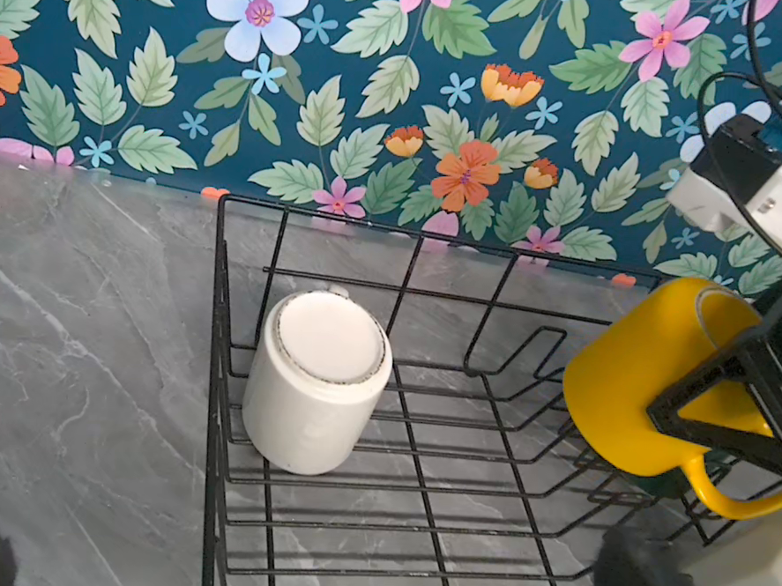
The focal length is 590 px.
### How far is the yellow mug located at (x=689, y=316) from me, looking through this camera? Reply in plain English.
The estimated depth of the yellow mug located at (x=689, y=316) from the camera is 12.7 inches.

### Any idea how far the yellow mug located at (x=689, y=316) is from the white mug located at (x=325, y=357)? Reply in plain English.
The distance from the yellow mug located at (x=689, y=316) to the white mug located at (x=325, y=357) is 8.0 inches.

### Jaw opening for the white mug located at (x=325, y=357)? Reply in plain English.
A grasp on the white mug located at (x=325, y=357) requires a jaw opening of about 3.1 inches.

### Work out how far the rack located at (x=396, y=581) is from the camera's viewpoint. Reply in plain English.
The depth of the rack located at (x=396, y=581) is 14.7 inches.

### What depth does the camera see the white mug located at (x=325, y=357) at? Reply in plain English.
From the viewpoint of this photo, the white mug located at (x=325, y=357) is 14.0 inches away.

